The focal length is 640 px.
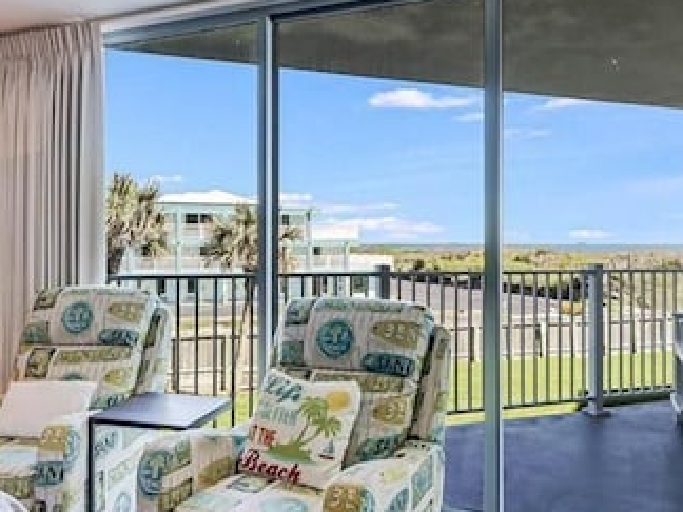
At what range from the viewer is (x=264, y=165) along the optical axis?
10.4 ft

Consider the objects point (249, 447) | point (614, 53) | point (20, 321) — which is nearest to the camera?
point (249, 447)

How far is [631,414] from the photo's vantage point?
108 inches

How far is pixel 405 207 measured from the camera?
304cm

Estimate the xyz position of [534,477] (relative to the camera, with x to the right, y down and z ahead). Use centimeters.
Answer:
(84, 96, 278)

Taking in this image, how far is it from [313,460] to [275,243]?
134cm

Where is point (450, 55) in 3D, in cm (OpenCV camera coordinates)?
(49, -90, 292)

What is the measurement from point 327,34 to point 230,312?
151 centimetres

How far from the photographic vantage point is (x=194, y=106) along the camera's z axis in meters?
3.46

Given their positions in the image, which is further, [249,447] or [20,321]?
[20,321]

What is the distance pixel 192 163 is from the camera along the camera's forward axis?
136 inches

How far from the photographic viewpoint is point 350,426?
2.14 metres

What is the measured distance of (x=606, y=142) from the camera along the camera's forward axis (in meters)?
2.64

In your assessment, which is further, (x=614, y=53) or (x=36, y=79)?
(x=36, y=79)

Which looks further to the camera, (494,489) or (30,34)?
(30,34)

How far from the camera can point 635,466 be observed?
2664mm

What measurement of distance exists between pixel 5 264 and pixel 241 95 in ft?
5.35

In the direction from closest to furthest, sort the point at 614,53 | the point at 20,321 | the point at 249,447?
1. the point at 249,447
2. the point at 614,53
3. the point at 20,321

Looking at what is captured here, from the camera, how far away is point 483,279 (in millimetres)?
2790

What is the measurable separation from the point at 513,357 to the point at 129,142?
2319mm

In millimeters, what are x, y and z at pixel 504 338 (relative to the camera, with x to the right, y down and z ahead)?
(706, 358, 2784)

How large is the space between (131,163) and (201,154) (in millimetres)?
432

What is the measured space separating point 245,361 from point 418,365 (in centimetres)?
143
